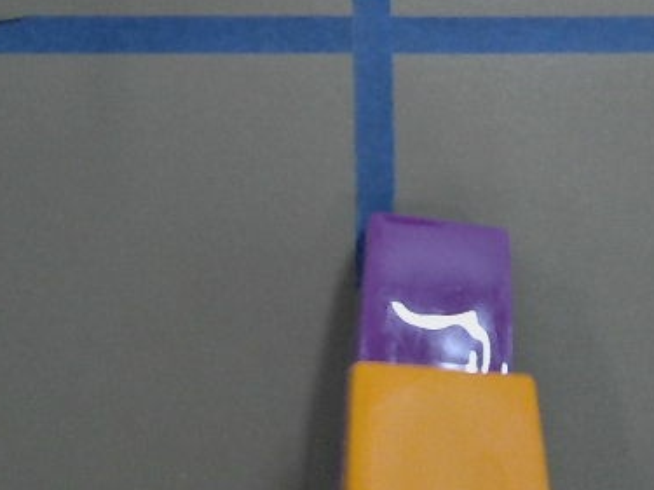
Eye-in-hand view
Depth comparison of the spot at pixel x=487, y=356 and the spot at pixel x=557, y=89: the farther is the spot at pixel x=557, y=89.
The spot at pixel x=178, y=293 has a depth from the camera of 0.19 m.
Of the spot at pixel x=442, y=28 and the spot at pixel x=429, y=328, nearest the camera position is the spot at pixel x=429, y=328.
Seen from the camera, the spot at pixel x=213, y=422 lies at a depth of 0.19 m.
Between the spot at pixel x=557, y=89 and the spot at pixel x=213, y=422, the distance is 0.12 m.
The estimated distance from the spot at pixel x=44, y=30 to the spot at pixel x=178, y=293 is 0.07 m.
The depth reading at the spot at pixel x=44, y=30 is 0.20 m.
